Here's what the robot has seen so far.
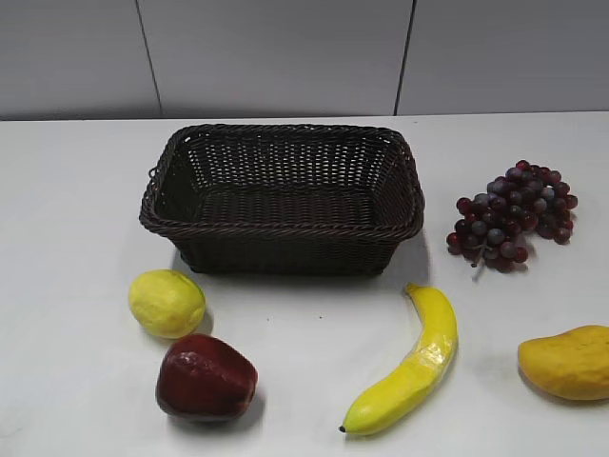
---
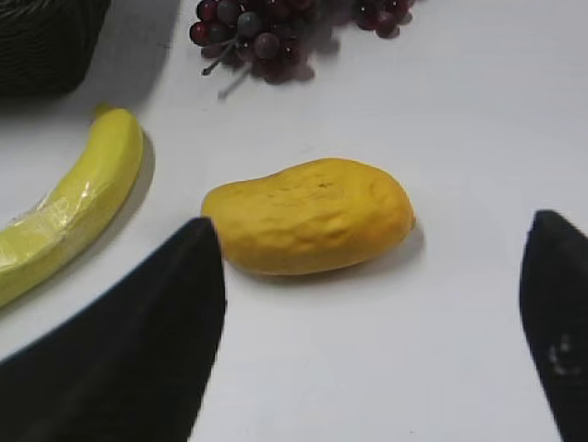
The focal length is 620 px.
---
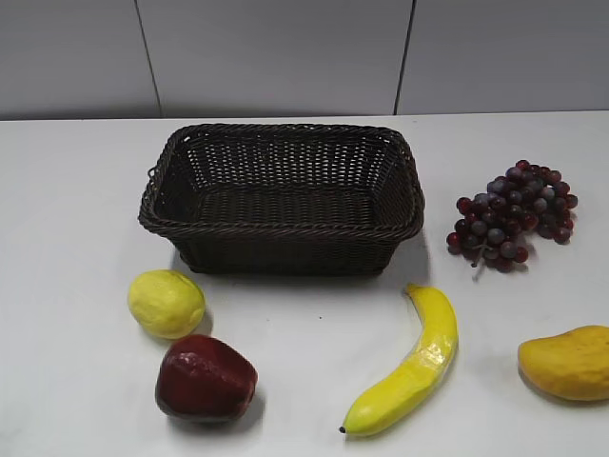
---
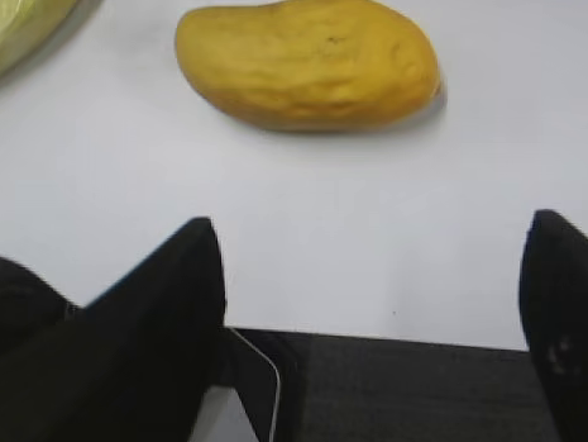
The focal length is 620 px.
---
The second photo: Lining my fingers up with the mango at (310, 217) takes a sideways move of 3 centimetres to the left.
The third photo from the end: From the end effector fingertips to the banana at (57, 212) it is 29 centimetres.
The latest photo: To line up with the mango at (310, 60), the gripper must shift left.
